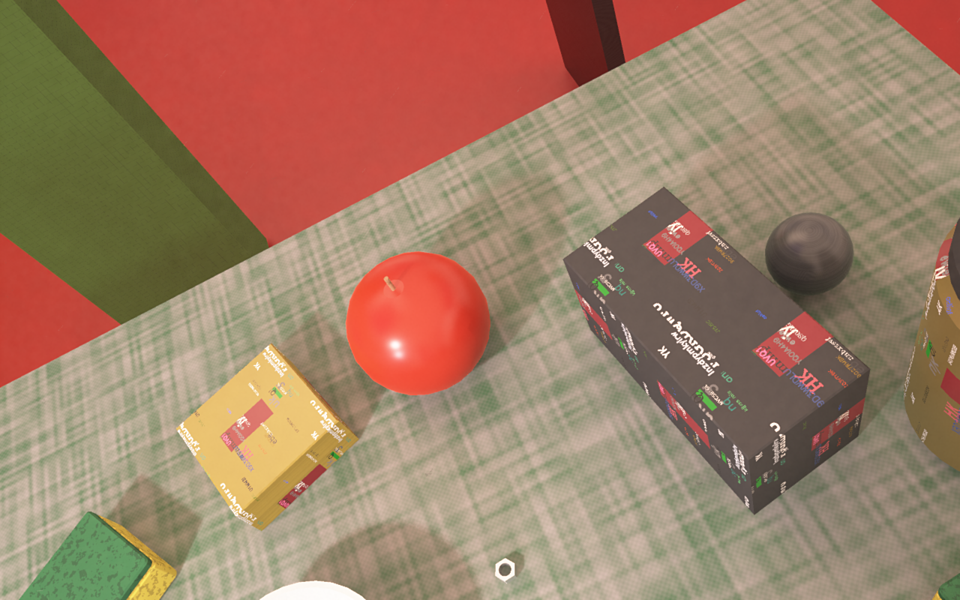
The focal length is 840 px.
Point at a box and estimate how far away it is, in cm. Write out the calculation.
Pixel: (719, 348)
Edges: (616, 220), (827, 459)
Size in the image = sqrt((827 - 616)**2 + (459 - 220)**2) = 319 px
Physical size ~ 14.9 cm
Distance from the camera = focal length * physical size / size in the image = 840 * 14.9 / 319 = 39.2 cm
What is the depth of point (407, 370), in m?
0.437
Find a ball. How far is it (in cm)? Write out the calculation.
Pixel: (809, 253)
Edges: (809, 212), (809, 295)
Size in the image = 295 - 212 = 83 px
Physical size ~ 4.1 cm
Distance from the camera = focal length * physical size / size in the image = 840 * 4.1 / 83 = 41.5 cm
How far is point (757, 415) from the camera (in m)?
0.346
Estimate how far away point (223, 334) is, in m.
0.557
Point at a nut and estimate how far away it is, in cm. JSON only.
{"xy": [501, 566], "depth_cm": 41.9}
